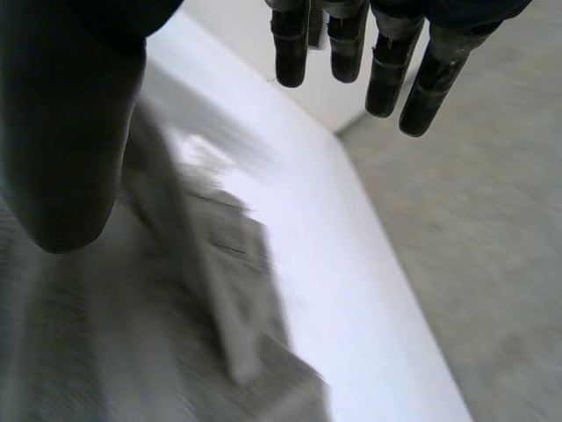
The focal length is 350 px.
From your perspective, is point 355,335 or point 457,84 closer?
point 355,335

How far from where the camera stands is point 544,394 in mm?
498

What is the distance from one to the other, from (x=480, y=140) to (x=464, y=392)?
1.499 ft

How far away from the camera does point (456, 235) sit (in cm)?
64.6

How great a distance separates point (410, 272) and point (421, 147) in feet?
0.893

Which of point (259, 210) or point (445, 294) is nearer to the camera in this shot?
point (259, 210)

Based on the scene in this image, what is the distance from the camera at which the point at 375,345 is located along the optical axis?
438mm

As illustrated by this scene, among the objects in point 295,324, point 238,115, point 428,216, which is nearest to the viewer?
point 295,324

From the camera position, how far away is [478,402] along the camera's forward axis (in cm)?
54.5

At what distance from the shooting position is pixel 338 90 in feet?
2.607

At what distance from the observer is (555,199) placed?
1.837ft

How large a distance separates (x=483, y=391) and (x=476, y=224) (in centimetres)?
27.7

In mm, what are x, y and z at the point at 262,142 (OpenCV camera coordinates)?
(-22, -96, 509)

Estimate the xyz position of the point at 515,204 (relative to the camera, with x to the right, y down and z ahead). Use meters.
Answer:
(0.412, -0.007, 0.596)

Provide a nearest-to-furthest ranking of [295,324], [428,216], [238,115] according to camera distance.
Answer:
[295,324], [238,115], [428,216]

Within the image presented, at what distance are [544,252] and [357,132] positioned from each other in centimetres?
48.2

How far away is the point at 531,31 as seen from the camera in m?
0.669

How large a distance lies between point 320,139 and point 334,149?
0.057 m

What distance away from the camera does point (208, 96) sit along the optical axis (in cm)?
45.5

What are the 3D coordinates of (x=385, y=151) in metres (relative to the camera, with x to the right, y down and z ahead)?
(0.253, -0.132, 0.810)

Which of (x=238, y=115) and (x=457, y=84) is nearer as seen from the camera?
(x=238, y=115)

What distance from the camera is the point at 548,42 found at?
2.107 ft

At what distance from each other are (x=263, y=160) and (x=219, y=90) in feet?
0.388
